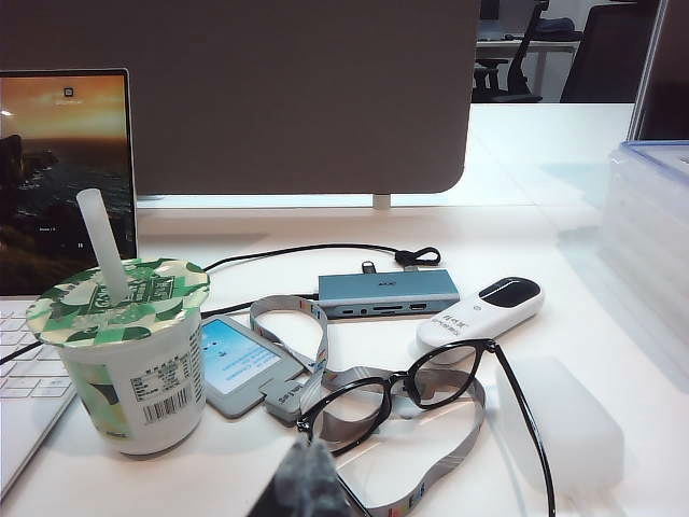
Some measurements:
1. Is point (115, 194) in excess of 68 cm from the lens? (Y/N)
N
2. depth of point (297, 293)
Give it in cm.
About 45.2 cm from the camera.
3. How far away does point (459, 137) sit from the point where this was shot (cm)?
It's roughly 59.5 cm from the lens.
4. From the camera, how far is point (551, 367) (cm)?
Point (551, 367) sits about 32.2 cm away.
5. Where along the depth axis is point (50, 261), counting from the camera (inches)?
Estimated at 17.1 in.
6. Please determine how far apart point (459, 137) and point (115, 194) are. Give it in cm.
Best guess: 38.6 cm.
